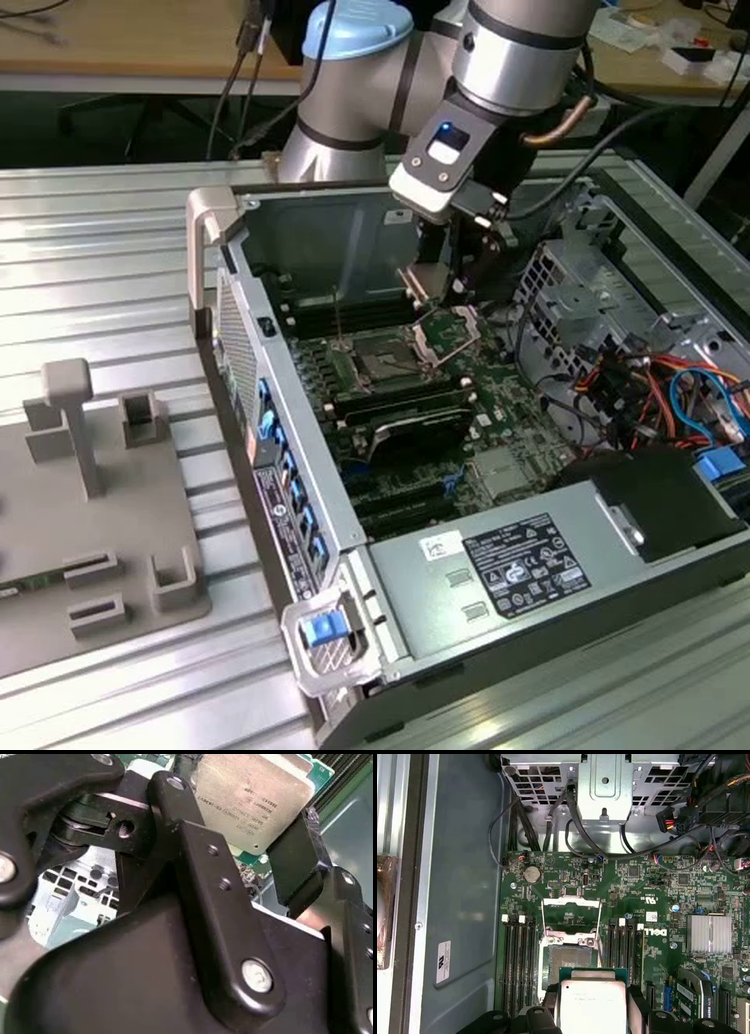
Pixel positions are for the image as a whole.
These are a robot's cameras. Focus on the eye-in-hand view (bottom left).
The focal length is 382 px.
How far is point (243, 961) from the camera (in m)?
0.07
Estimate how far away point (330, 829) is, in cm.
29.0
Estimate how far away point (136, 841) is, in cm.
11.3
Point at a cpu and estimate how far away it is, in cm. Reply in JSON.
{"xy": [252, 787], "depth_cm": 14.3}
